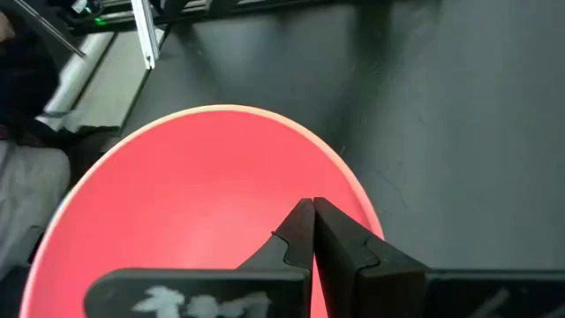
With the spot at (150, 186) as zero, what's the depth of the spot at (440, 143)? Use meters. 0.148 meters.
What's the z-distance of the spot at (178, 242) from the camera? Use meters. 0.167 meters.
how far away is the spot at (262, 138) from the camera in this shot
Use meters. 0.137 meters.
